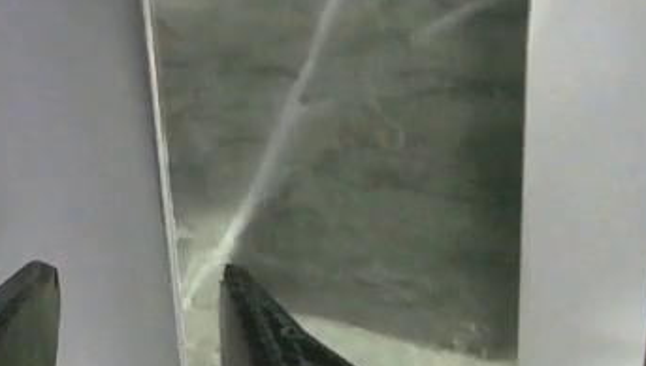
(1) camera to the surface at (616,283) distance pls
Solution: 119 millimeters
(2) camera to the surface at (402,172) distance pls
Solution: 127 millimeters
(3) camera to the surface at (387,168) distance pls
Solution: 128 millimeters
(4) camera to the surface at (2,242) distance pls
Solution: 140 millimeters
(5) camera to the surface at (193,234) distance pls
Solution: 149 millimeters
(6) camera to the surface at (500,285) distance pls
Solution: 133 millimeters
